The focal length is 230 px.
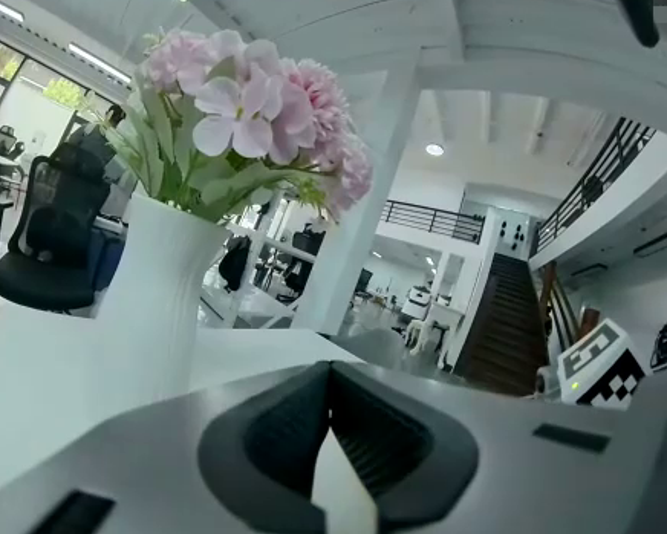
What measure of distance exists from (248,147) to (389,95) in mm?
1790

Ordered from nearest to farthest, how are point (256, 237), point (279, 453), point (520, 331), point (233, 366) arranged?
point (279, 453) < point (233, 366) < point (256, 237) < point (520, 331)

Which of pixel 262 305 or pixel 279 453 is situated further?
pixel 262 305

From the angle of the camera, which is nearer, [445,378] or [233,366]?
[233,366]

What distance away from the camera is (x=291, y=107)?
0.089 metres

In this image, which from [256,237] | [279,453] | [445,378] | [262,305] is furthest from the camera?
[445,378]

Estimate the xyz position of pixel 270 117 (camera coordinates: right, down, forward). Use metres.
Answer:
(-0.026, -0.061, 0.081)

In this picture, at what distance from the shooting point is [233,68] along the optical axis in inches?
2.94

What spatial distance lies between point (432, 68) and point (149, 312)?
2.080 m

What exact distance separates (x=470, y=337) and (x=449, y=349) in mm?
299

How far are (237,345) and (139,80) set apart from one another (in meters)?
0.496

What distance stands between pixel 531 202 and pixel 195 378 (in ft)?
19.670

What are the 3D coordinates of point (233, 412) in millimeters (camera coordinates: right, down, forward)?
(-31, 46, 63)

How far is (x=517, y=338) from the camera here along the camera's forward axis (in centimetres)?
264.6

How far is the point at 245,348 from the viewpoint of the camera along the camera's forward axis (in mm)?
481

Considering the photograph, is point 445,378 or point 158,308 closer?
point 158,308

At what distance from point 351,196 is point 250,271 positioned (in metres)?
1.009

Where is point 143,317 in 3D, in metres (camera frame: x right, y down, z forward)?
(-0.122, 0.035, 0.123)

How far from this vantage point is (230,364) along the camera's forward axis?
0.389 meters

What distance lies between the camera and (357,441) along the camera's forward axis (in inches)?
3.41

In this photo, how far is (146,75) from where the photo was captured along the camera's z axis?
0.076 meters

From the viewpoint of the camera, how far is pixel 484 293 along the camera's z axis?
100.52 inches

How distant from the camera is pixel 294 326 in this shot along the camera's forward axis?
1.369m
